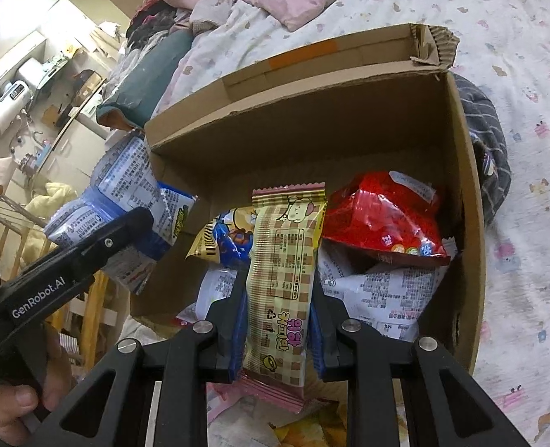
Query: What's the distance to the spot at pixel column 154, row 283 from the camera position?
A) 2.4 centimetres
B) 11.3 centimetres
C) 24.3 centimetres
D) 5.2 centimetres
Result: C) 24.3 centimetres
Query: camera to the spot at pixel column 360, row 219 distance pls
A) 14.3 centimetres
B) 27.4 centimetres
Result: A) 14.3 centimetres
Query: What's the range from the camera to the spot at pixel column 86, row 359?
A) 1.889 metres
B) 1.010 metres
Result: B) 1.010 metres
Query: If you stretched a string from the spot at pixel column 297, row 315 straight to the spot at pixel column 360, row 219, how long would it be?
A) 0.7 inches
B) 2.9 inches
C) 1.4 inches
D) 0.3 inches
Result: B) 2.9 inches
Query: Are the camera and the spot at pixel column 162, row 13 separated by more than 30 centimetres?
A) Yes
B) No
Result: A) Yes
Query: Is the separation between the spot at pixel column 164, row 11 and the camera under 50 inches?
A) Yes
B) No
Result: A) Yes
